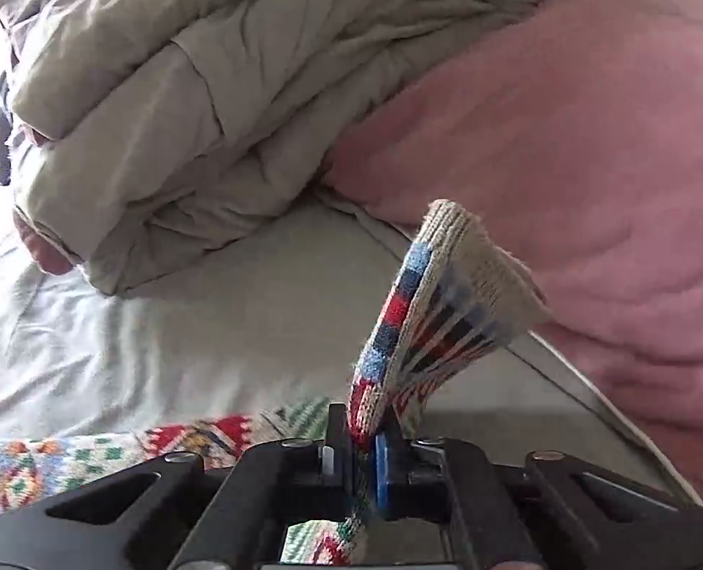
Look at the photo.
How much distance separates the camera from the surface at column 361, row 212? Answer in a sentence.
The distance between the lens and the surface at column 361, row 212 is 15.2 inches.

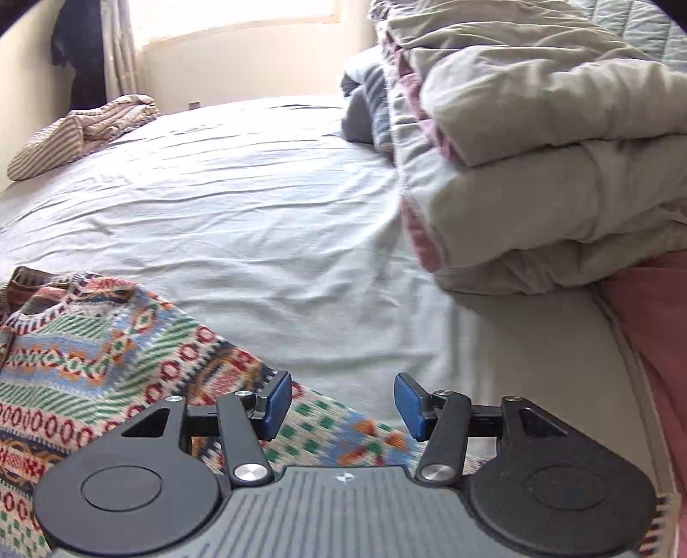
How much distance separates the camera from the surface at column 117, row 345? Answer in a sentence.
The distance between the lens and the surface at column 117, row 345 is 8.2 inches.

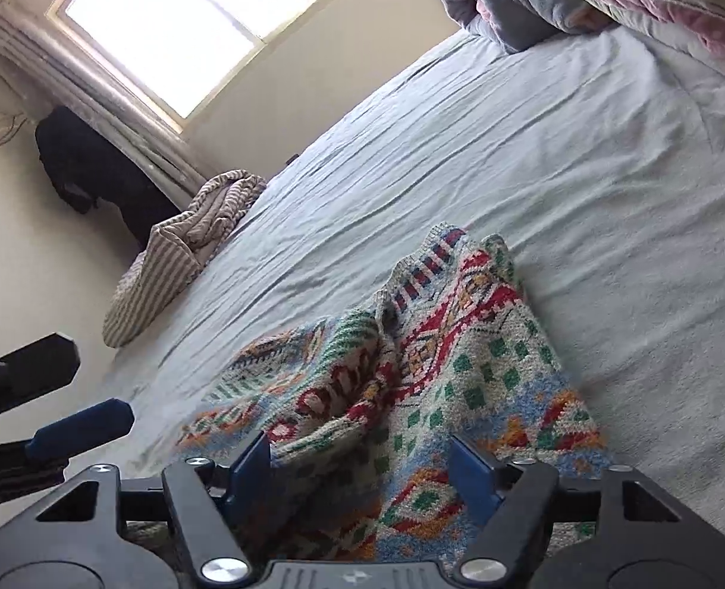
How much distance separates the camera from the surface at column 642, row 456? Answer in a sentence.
The distance between the lens and the surface at column 642, row 456 is 4.9 inches.

